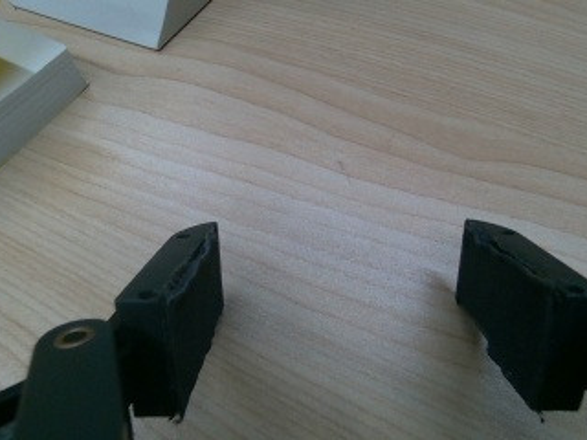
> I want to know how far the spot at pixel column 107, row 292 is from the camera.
about 10.7 centimetres
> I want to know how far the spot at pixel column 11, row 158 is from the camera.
about 13.3 centimetres
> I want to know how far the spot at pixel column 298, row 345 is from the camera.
about 9.8 centimetres
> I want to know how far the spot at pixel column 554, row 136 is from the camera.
about 13.1 centimetres
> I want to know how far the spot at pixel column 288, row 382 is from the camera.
about 9.4 centimetres
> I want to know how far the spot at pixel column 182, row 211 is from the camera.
about 12.0 centimetres
